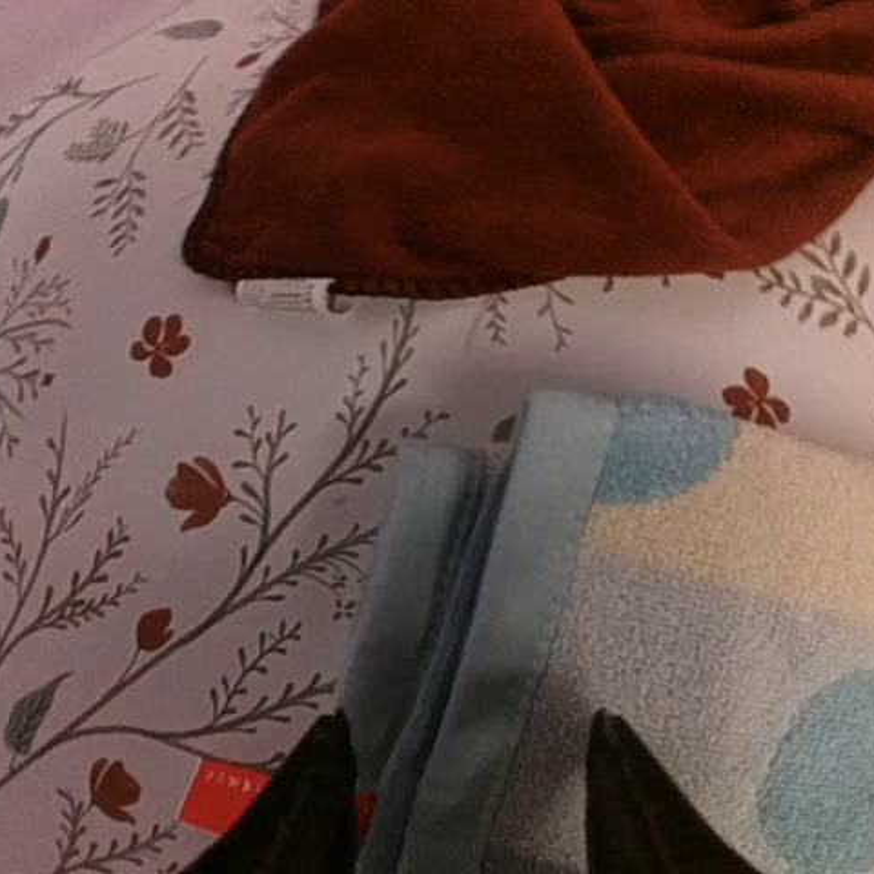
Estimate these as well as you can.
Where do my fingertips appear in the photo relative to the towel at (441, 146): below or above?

below

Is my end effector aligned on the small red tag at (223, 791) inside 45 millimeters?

no

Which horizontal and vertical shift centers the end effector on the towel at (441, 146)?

7 millimeters left, 88 millimeters up

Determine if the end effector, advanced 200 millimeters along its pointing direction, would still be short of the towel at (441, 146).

no

